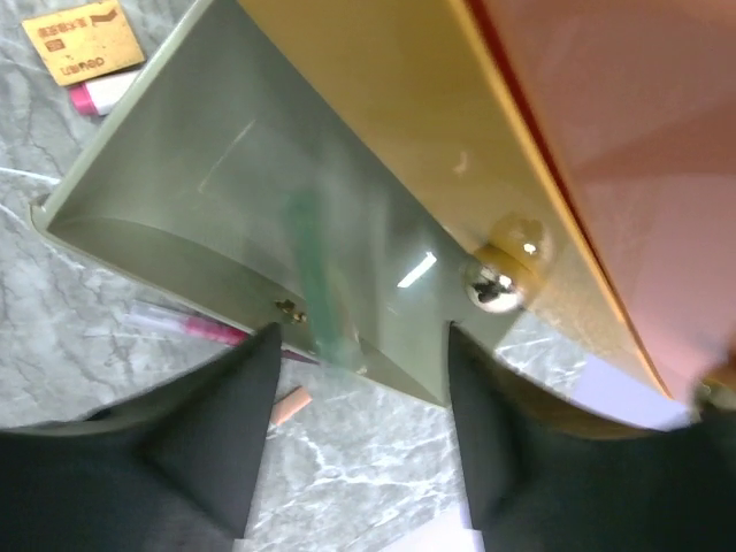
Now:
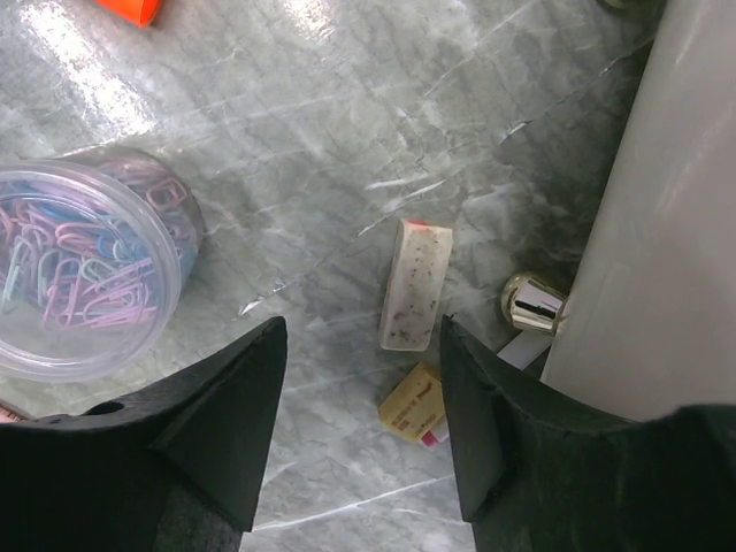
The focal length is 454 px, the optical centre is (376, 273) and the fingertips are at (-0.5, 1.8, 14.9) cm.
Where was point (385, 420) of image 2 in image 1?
[30, 23]
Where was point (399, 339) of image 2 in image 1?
out of view
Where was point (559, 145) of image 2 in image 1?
out of view
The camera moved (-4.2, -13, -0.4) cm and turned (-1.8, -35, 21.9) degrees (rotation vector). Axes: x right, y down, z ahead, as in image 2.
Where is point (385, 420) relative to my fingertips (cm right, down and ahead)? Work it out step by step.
Same point in image 1: (30, 23)
Lens distortion: small
Without the rotation = (30, 23) rotated by (1.8, 35, -21.9) degrees = (300, 136)
Parallax in y = 136 − 420 = -284 px
Pixels from centre = 136 − 273 = -137 px
Depth = (focal length × move down − pixels from centre × move ahead) / parallax = (454 × (-13) − (-137) × (-0.4)) / (-284) = (-5902 − 54.8) / (-284) = -5956.8 / (-284) = 21.0 cm
Right of the camera = (x − centre x) × depth / focal length = (385 − 376) × 21.0 / 454 = 0.4 cm
Down from the camera = (y − centre y) × depth / focal length = (420 − 273) × 21.0 / 454 = 6.8 cm
Offset = (right, down, depth) − fingertips = (0.4, 6.8, 21.0) − (-0.5, 1.8, 14.9) = (0.9, 5.0, 6.1) cm
Would the fingertips close on that exact spot? no
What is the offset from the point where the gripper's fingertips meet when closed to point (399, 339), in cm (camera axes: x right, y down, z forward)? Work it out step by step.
Same point in image 1: out of view, so can't triangulate
Depth ≈ 18.7 cm
Right of the camera = (x − centre x) × depth / focal length = (399 − 376) × 18.7 / 454 = 0.9 cm
Down from the camera = (y − centre y) × depth / focal length = (339 − 273) × 18.7 / 454 = 2.7 cm
Offset = (right, down, depth) − fingertips = (0.9, 2.7, 18.7) − (-0.5, 1.8, 14.9) = (1.4, 0.9, 3.8) cm
Would the fingertips close on that exact spot? no
